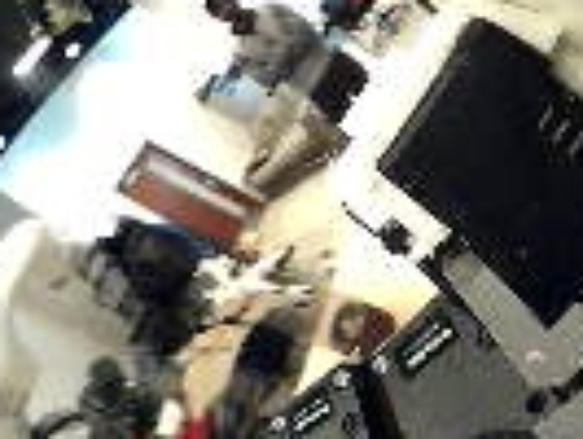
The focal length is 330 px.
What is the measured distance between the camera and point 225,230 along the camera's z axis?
457.2 centimetres

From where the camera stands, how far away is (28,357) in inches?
12.38

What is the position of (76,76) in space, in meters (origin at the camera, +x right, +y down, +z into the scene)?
(-3.192, -2.046, 3.971)

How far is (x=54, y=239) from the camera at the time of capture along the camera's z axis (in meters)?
0.353

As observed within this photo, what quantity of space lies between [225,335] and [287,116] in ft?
12.669

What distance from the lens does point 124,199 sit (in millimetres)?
4052

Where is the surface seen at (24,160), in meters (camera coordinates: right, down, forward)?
(-3.589, -0.671, 3.537)

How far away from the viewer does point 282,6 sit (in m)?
1.512

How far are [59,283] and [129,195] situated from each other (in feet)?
13.695

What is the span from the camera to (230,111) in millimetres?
4700

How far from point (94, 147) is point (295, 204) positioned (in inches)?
113.04

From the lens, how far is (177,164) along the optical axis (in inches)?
171.73

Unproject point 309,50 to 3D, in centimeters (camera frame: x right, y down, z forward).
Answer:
(10.9, -87.2, 158.6)

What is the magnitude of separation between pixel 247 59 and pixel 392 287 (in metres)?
1.372

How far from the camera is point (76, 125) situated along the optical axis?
3905 mm

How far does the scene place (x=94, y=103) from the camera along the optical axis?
4036mm
